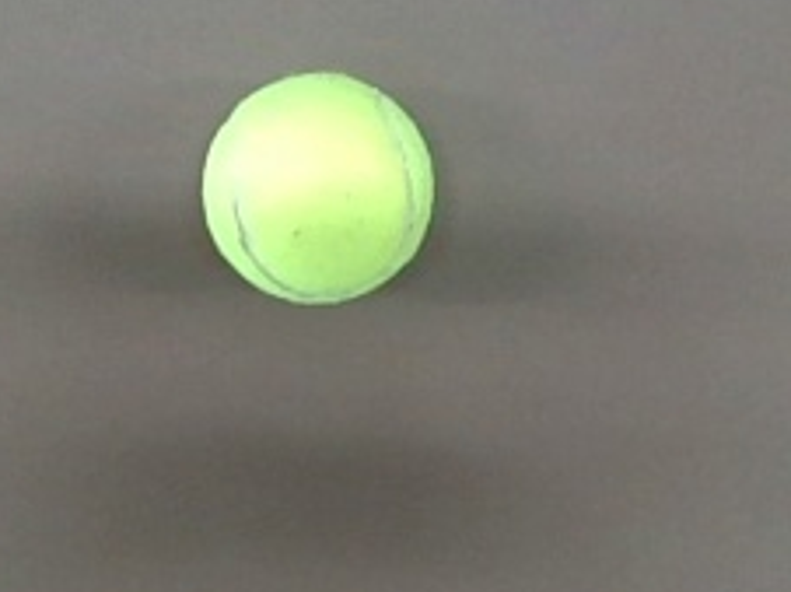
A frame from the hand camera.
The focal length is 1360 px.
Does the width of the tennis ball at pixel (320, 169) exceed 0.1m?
No.
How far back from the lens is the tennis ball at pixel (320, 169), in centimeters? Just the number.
37.1
